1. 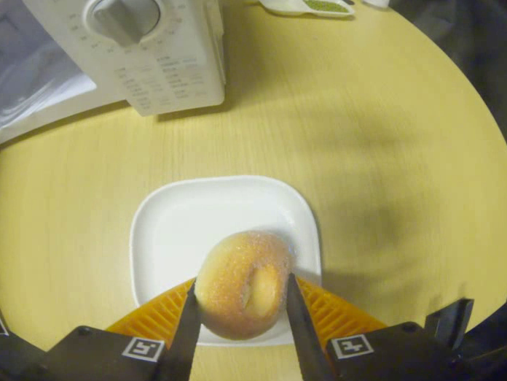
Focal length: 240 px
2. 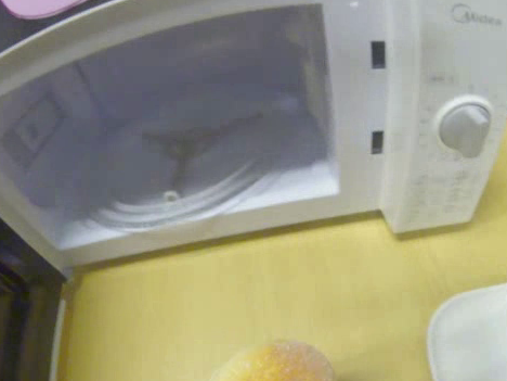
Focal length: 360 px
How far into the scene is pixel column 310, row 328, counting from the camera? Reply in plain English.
I'd estimate 9.7 in.
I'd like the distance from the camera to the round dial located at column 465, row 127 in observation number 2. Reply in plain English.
Estimated at 7.6 in.
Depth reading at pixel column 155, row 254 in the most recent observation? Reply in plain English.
Somewhere near 13.5 in.
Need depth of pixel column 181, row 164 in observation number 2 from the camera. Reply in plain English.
Looks like 13.7 in.
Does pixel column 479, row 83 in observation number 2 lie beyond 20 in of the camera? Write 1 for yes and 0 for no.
0
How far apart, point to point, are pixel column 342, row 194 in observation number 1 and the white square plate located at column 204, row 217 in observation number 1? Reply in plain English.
4.4 in or so.
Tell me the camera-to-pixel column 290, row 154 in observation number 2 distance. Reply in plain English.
About 13.6 in.
